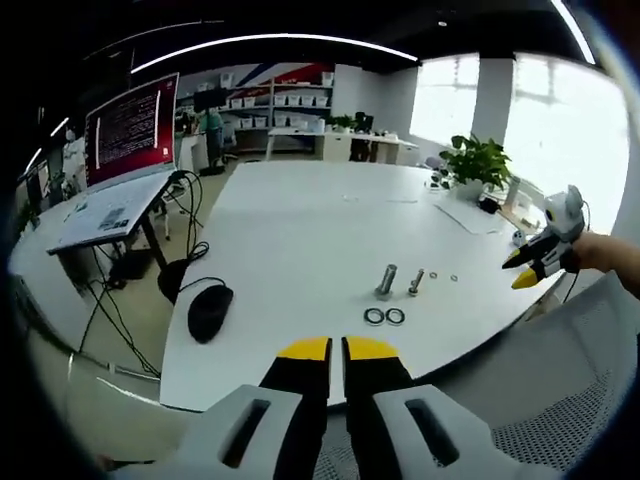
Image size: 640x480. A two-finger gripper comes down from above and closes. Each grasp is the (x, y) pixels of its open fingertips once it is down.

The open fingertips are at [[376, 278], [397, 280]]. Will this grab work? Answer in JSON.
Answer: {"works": true}

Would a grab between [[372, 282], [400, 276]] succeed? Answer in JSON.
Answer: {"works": true}

